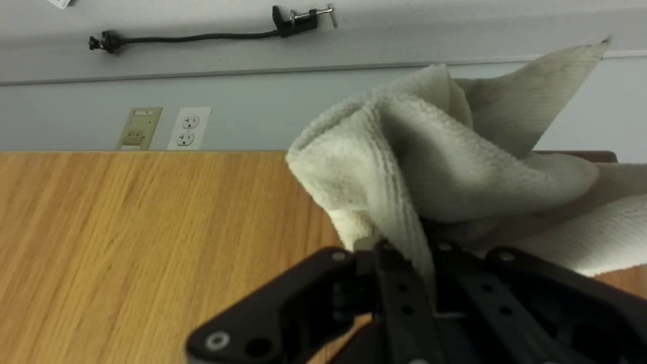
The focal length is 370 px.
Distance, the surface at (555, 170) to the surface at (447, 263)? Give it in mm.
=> The distance is about 57 millimetres.
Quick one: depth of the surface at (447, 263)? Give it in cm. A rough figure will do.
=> Maybe 12 centimetres.
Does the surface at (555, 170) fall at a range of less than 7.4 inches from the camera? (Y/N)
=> Y
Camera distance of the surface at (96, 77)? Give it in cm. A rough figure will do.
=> I'd say 83 centimetres.
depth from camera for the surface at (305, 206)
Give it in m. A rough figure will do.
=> About 0.20 metres.
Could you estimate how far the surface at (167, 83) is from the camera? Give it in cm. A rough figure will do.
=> The depth is 80 centimetres.
